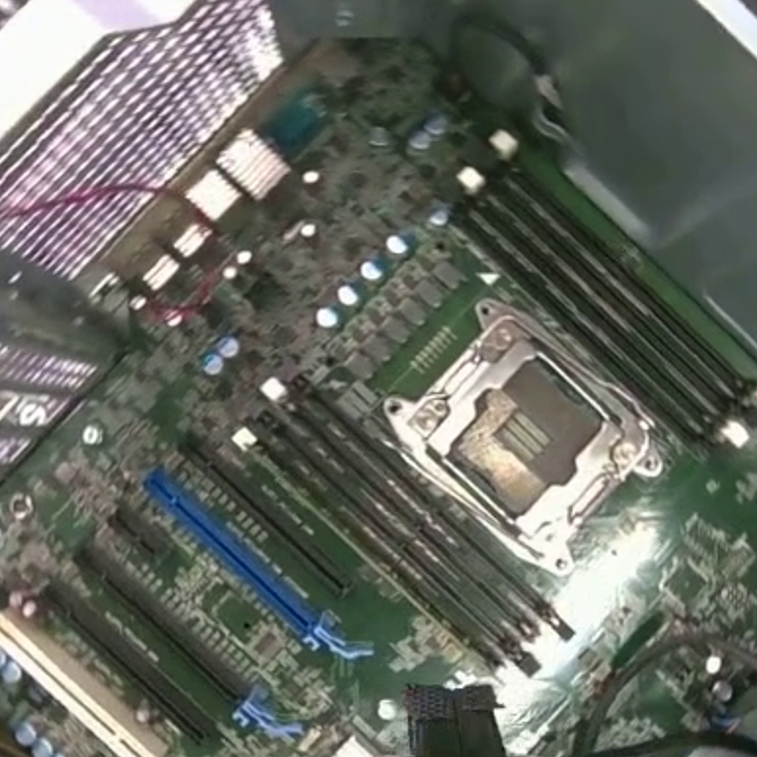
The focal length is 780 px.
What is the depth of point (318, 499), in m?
0.318
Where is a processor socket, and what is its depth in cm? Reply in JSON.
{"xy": [526, 436], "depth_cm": 32.0}
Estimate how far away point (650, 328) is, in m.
0.321
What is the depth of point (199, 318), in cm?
31.6
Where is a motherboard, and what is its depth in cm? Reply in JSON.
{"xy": [412, 436], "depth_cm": 31.9}
